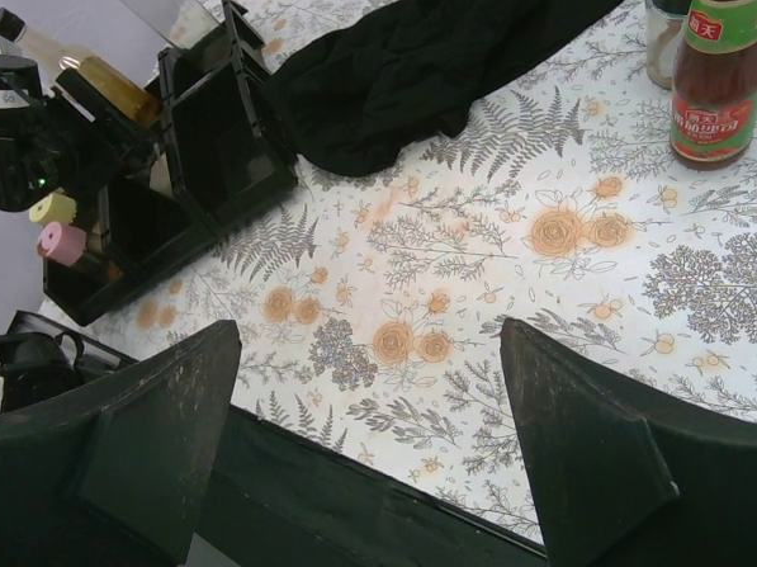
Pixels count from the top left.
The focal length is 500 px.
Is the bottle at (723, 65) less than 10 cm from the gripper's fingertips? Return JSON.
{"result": false}
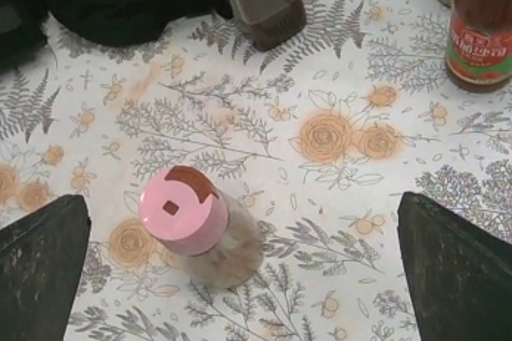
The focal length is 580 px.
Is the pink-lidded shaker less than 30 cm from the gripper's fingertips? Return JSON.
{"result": true}
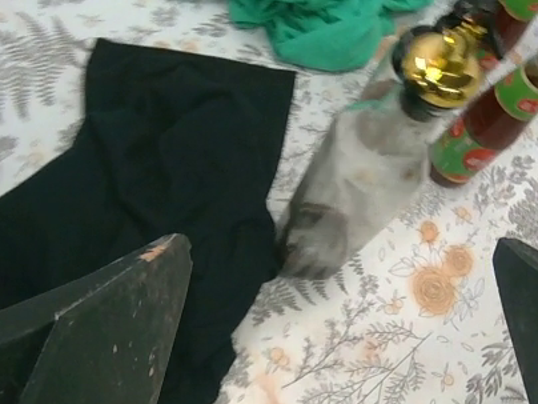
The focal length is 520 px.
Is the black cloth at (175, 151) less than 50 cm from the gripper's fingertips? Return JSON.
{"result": true}
